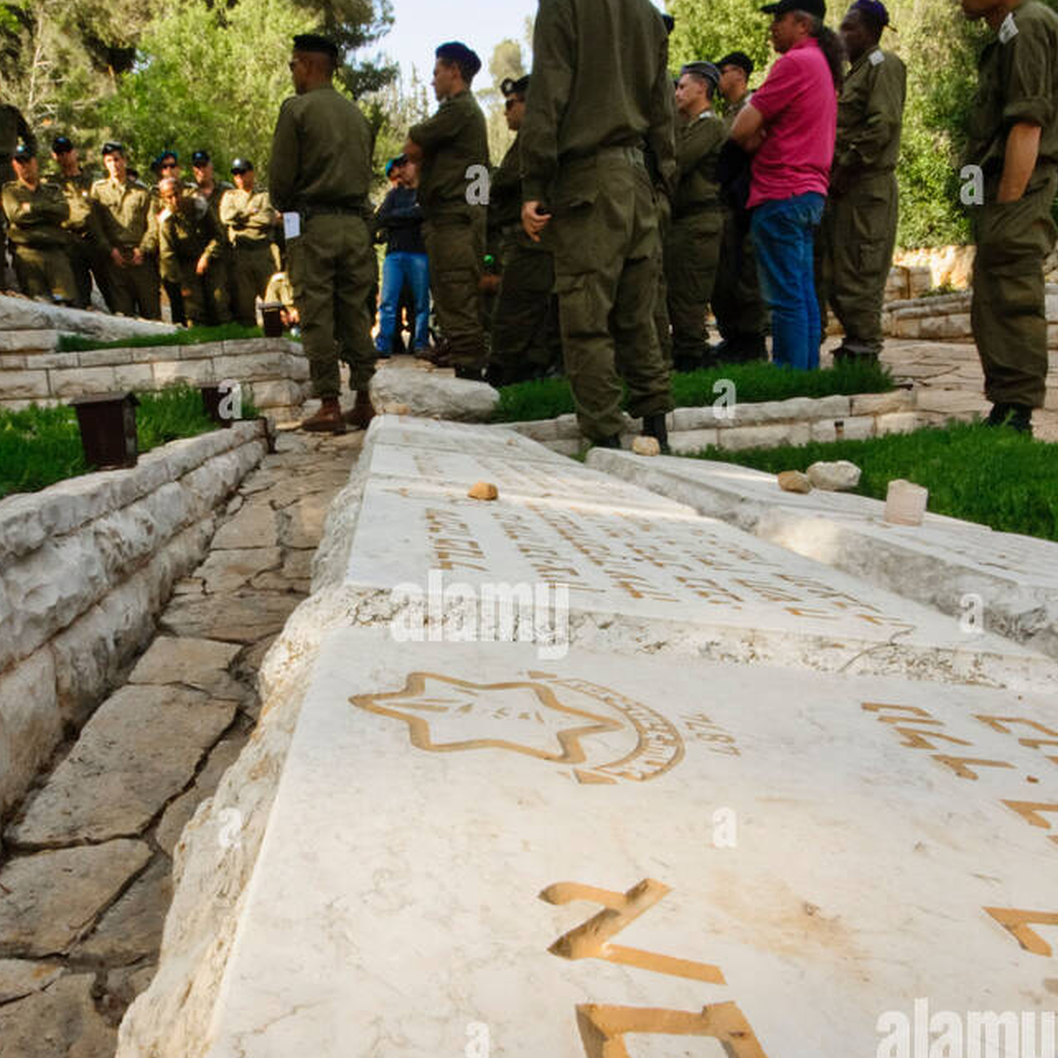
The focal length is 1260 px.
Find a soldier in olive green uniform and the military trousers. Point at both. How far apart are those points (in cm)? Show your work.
Soldier in olive green uniform: pixel (603, 165), depth ≈ 395.6 cm
Military trousers: pixel (610, 290), depth ≈ 405.6 cm
Gap in the image plane ≈ 35.8 cm
Depth gap = 405.6 - 395.6 = 10.0 cm
Distance = √(gap in the image plane² + depth gap²) = √(35.8² + 10.0²) = 37.2 cm
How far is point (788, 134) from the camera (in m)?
4.85
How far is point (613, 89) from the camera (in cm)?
390.7
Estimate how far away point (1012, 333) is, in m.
4.39
